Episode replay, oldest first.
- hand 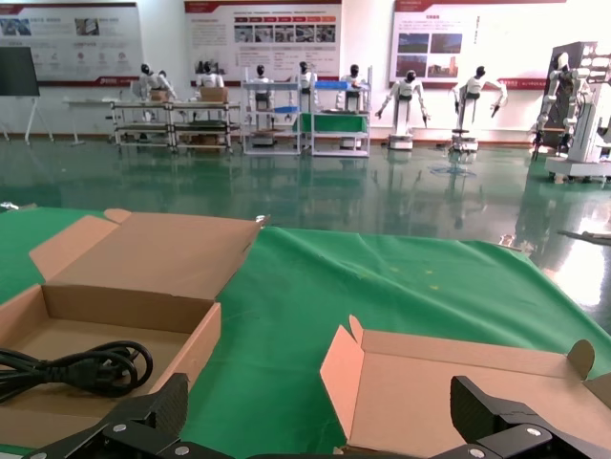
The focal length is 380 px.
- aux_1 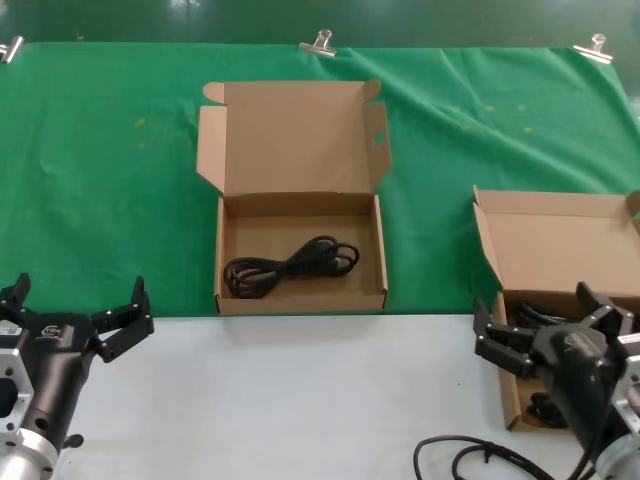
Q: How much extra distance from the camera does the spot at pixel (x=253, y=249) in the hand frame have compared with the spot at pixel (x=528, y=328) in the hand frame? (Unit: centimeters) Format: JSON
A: {"estimate_cm": 23}
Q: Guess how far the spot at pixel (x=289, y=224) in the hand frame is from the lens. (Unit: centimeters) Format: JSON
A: {"estimate_cm": 284}
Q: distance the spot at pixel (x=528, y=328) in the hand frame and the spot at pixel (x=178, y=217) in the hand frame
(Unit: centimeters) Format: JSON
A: {"estimate_cm": 55}
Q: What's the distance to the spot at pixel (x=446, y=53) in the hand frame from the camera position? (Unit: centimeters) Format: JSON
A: {"estimate_cm": 489}
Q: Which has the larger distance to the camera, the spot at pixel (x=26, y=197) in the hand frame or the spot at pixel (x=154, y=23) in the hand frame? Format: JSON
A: {"estimate": "spot at pixel (x=154, y=23) in the hand frame"}
